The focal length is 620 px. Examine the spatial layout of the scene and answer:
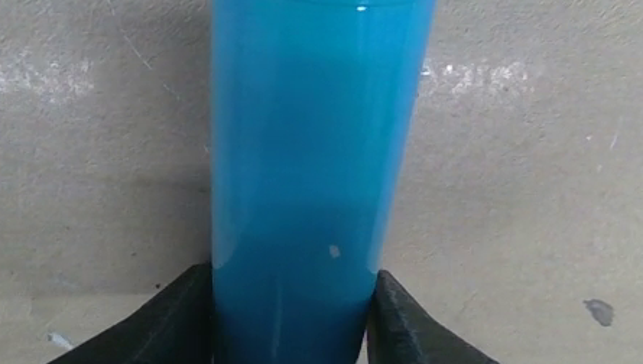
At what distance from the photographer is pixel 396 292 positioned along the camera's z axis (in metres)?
0.122

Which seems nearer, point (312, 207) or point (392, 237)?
point (312, 207)

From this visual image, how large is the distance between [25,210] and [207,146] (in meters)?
0.042

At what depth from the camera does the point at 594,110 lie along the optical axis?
0.143 m

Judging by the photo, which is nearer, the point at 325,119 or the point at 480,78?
the point at 325,119

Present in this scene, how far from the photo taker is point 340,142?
0.324ft

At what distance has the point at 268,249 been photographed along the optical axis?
109 mm

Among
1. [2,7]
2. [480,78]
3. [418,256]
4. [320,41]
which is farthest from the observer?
[418,256]

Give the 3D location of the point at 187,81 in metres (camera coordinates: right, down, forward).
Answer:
(-0.027, -0.020, 0.125)

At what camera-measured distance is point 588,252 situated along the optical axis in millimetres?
166

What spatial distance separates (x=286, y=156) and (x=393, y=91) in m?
0.020

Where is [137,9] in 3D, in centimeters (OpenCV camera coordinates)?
(-3.4, -3.2, 11.6)

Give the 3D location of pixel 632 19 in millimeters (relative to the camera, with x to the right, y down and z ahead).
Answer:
(67, -35, 133)

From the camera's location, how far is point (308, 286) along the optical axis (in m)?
0.113

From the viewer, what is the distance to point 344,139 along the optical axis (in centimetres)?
9.9

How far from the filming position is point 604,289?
17.4 cm

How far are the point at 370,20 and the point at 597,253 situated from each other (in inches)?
4.38

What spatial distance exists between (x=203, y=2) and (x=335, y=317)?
0.065 metres

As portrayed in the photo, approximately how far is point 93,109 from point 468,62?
7.8 cm

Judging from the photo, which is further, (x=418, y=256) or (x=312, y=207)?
(x=418, y=256)

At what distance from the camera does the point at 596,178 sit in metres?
0.153

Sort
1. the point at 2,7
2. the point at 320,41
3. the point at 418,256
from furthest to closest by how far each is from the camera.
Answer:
the point at 418,256
the point at 2,7
the point at 320,41

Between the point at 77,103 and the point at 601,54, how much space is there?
11.2cm
